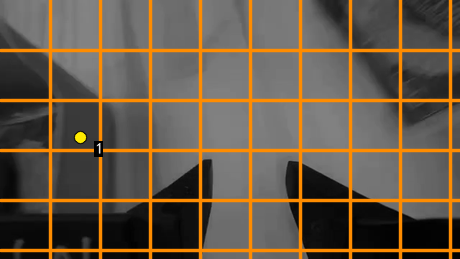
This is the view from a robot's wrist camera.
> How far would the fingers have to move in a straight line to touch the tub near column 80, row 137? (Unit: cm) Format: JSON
{"estimate_cm": 14.8}
